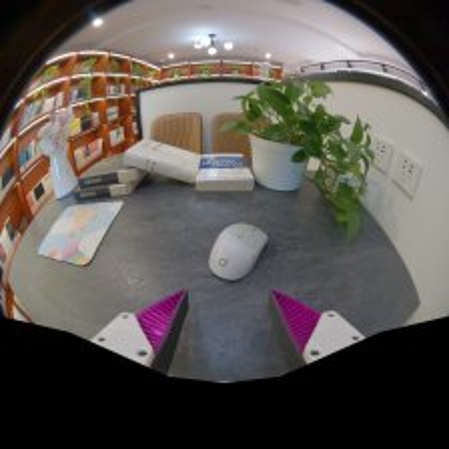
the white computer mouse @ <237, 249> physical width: 6.1 centimetres
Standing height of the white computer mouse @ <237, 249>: 3.8 centimetres
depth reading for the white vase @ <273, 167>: 38.8 centimetres
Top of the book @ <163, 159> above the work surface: 10.3 centimetres
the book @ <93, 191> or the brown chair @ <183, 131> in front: the book
